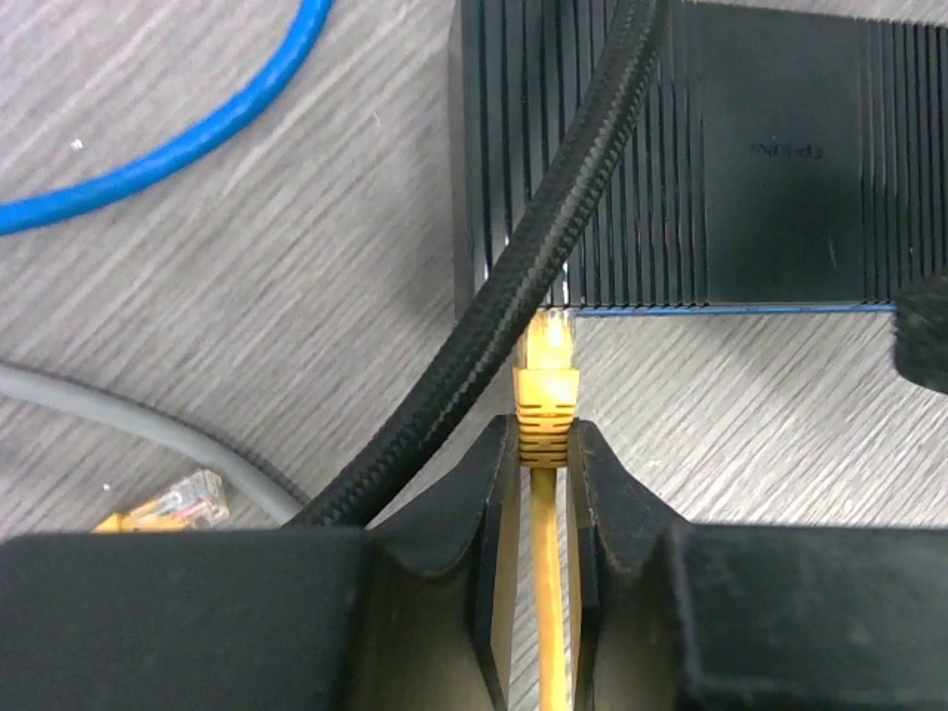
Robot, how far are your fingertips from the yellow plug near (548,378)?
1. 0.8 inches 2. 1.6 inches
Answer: 1
